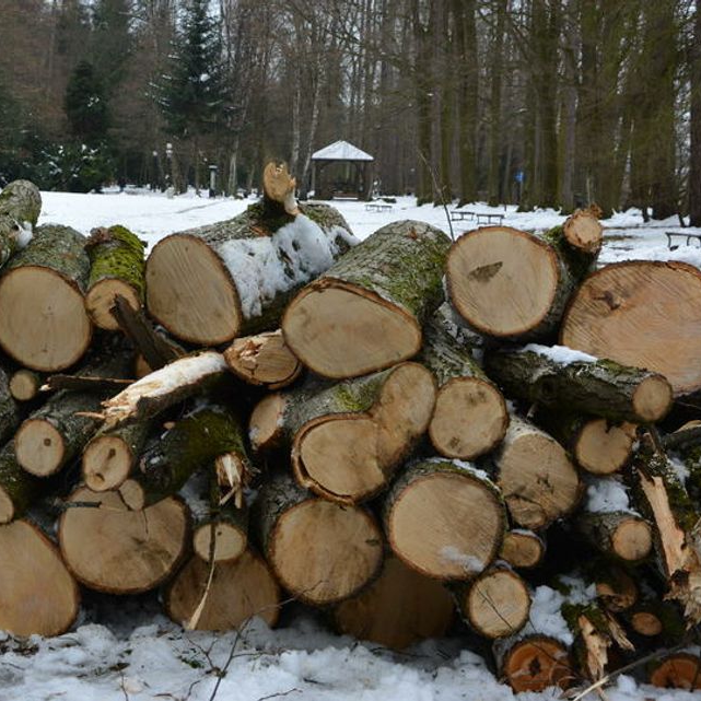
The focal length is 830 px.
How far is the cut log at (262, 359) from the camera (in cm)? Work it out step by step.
Endpoints: (224, 359), (298, 359)
Physical span ~ 27.9 cm
Span in the image = 298 - 224 = 74 px
Depth = focal length * physical span / span in the image = 830 * 27.9 / 74 = 312.9 cm
